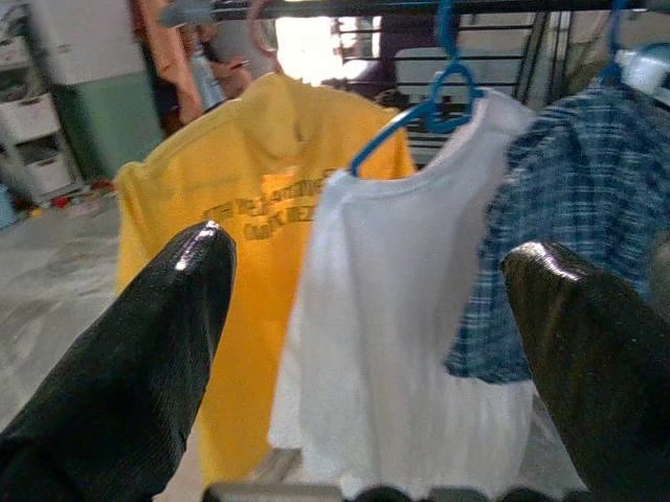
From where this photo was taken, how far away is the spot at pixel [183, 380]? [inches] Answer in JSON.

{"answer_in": 3.0}

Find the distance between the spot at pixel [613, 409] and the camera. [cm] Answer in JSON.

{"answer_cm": 7.0}

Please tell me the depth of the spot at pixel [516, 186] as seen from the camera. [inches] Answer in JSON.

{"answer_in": 14.0}

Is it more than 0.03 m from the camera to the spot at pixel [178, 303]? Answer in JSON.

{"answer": true}

